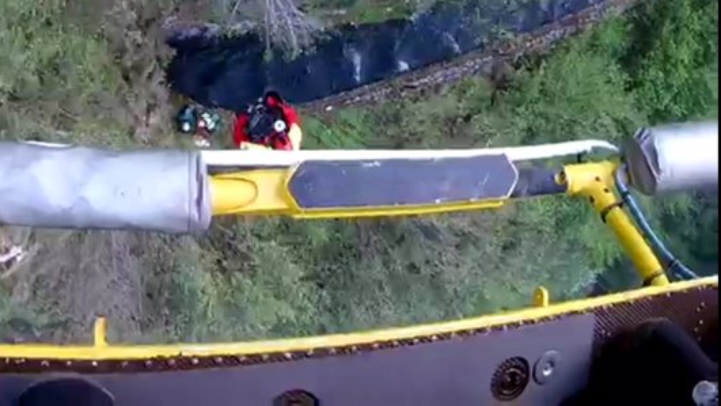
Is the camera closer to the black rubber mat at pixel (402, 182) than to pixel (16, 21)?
yes

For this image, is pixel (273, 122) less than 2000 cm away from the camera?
yes

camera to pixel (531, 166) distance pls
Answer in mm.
Close to 5063 mm.

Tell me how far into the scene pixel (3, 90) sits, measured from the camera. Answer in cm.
Somewhere near 717.0 cm.

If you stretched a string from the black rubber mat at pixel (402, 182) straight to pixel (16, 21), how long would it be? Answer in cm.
Close to 273.7 cm.

